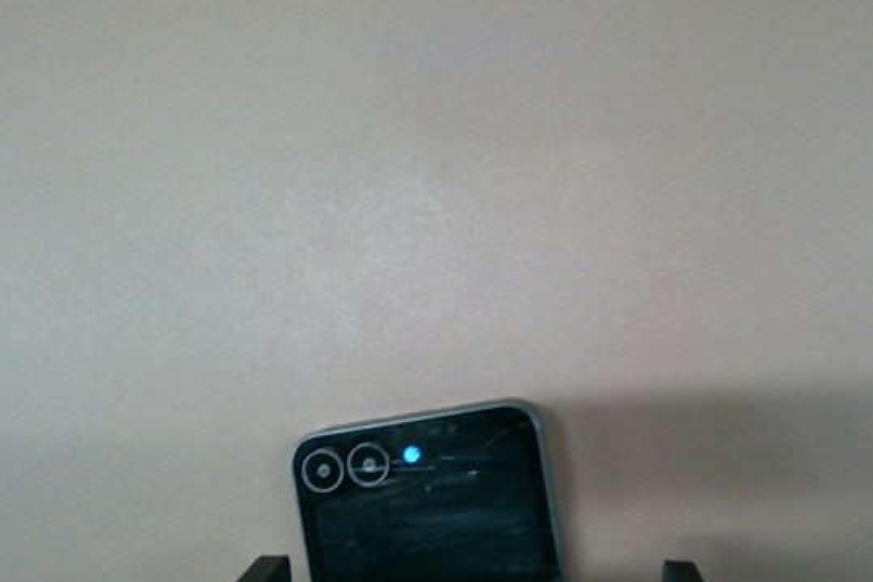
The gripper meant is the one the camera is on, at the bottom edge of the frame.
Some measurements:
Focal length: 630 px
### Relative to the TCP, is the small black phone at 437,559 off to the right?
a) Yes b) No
b) No

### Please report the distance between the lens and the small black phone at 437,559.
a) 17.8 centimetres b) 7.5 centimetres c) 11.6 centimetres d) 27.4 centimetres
a) 17.8 centimetres

